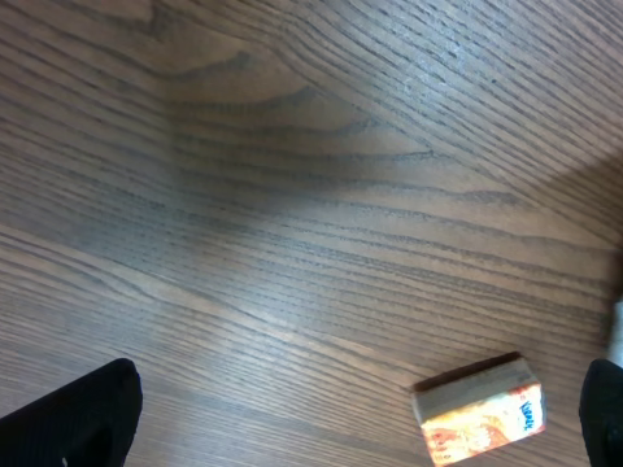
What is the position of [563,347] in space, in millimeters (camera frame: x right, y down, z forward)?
(162, 73, 254)

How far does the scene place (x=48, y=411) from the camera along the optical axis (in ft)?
0.242

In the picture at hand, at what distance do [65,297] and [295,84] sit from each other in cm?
16.4

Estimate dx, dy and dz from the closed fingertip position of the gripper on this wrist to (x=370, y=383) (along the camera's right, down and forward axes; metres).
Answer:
(0.029, 0.061, 0.169)

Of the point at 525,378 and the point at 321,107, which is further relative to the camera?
the point at 525,378

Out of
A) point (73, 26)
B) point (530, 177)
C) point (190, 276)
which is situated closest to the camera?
point (73, 26)

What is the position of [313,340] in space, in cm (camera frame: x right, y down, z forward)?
(0.2, 6.3, 24.8)

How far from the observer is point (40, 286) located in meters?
0.230

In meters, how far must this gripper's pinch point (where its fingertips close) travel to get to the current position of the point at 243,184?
0.131

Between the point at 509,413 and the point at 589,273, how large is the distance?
97mm

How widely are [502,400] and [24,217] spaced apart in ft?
0.899

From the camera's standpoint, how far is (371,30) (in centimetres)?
17.6

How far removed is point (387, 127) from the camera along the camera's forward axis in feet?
0.634

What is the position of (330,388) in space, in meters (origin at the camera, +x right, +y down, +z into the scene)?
(0.012, 0.098, 0.266)

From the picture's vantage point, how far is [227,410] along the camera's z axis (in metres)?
0.273

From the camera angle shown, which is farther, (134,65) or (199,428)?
(199,428)

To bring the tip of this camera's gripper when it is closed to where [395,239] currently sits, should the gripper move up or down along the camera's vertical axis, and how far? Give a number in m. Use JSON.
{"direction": "up", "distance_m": 0.031}

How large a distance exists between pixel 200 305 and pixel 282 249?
5.7 cm

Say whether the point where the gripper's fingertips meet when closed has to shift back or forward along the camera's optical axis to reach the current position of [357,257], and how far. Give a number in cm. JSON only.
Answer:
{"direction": "forward", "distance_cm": 12.9}

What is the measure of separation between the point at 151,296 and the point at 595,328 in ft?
0.869

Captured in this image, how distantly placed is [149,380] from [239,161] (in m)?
0.149

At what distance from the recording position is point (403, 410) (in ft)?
0.907

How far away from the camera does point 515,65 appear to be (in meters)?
0.181

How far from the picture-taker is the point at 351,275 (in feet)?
0.751

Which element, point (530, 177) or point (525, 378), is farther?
point (525, 378)

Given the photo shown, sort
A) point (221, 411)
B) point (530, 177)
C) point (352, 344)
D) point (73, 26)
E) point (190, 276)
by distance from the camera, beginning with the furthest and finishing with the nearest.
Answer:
point (221, 411) > point (352, 344) > point (190, 276) > point (530, 177) > point (73, 26)

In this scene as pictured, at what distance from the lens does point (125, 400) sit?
0.093 m
